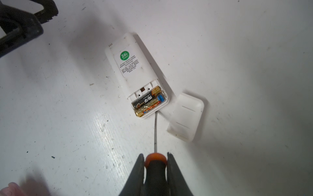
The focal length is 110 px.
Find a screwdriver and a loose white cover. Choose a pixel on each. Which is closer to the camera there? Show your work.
Screwdriver: at (155, 167), depth ≈ 7.4 cm
Loose white cover: at (186, 117), depth ≈ 15.1 cm
Depths: 7.4 < 15.1
Closer to the camera: screwdriver
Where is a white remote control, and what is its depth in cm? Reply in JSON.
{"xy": [133, 67], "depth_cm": 16.1}
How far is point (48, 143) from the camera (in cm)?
18.1
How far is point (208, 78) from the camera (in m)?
0.159
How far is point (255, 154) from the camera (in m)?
0.134
